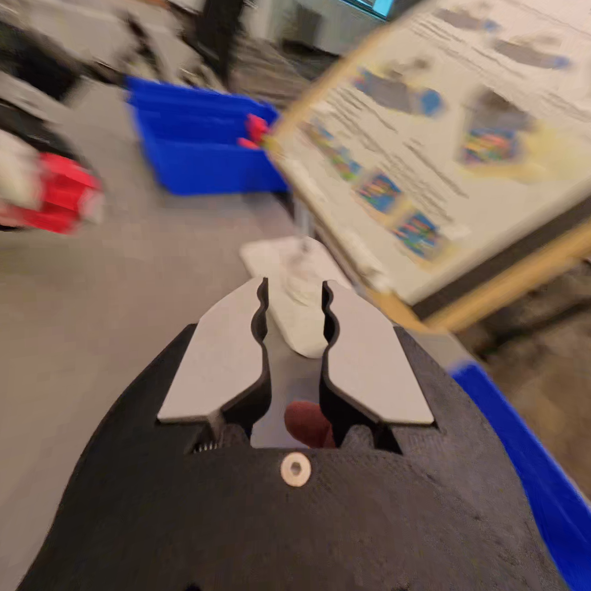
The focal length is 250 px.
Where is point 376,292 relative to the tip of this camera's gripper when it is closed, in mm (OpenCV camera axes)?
(83, 4, 112)

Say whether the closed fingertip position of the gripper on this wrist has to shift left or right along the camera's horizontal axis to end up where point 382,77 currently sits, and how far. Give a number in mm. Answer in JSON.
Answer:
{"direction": "right", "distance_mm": 105}

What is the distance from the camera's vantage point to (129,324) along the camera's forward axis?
31.6 cm

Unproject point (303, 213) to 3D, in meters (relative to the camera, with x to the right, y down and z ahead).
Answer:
(0.012, -0.127, 0.383)

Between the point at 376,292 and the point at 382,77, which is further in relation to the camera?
the point at 382,77

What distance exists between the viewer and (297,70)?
150.72 inches

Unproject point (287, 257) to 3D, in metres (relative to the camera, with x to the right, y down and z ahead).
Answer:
(-0.014, -0.071, 0.464)

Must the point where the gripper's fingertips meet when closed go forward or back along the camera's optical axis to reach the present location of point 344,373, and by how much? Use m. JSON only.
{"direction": "back", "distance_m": 0.070}

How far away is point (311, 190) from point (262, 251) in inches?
7.41

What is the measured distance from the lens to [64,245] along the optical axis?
34.7cm

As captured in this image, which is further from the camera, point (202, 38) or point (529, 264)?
point (202, 38)

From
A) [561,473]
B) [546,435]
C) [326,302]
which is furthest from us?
[546,435]

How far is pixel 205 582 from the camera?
0.038 m

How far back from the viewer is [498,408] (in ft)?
1.000

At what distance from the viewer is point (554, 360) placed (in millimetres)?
1797

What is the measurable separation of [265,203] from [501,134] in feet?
1.325

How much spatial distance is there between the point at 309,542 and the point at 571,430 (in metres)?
2.296

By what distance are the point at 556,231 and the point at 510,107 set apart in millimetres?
134

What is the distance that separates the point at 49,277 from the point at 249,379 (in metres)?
0.391

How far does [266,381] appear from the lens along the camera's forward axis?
0.075 m

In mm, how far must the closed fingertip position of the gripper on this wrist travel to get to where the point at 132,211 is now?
411

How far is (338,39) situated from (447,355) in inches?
256.21

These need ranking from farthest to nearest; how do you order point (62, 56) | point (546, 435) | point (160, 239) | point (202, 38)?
point (546, 435), point (202, 38), point (160, 239), point (62, 56)

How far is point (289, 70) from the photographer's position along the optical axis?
371.5 cm

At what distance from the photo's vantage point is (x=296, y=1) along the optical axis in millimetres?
3993

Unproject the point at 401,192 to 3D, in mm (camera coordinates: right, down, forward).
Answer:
(113, -110, 265)

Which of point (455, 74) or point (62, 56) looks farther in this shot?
point (455, 74)
